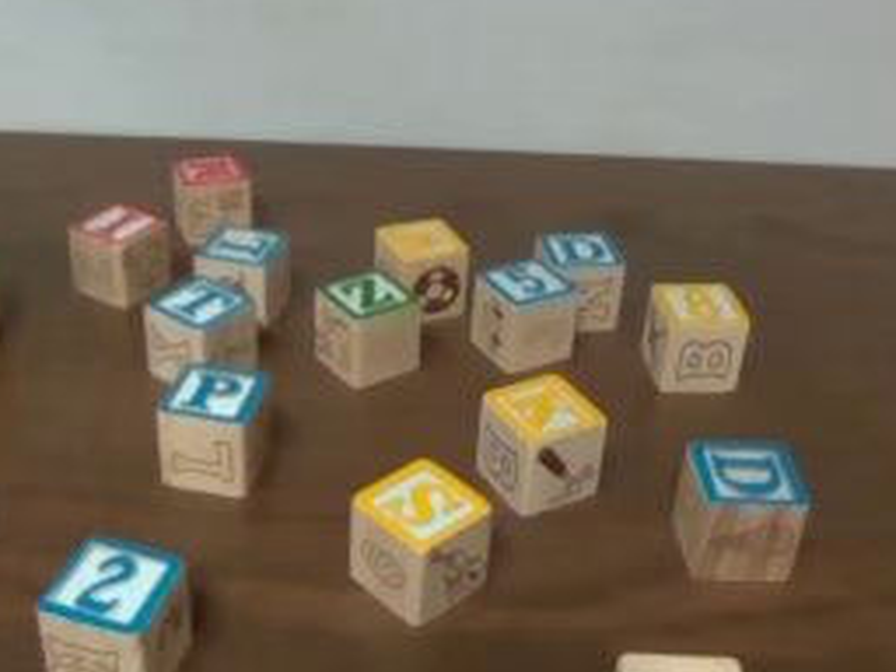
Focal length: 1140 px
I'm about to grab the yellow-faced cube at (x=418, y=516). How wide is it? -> approximately 4.4 centimeters
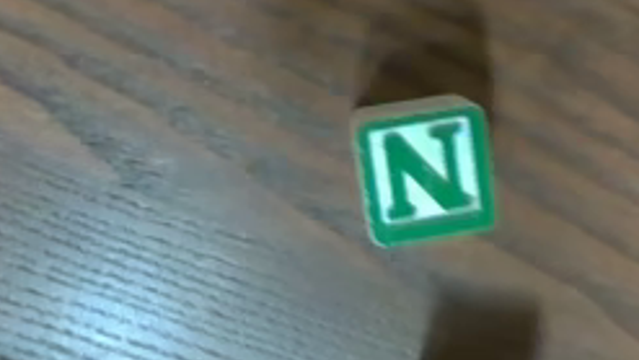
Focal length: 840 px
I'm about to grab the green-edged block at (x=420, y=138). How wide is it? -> approximately 2.9 centimeters
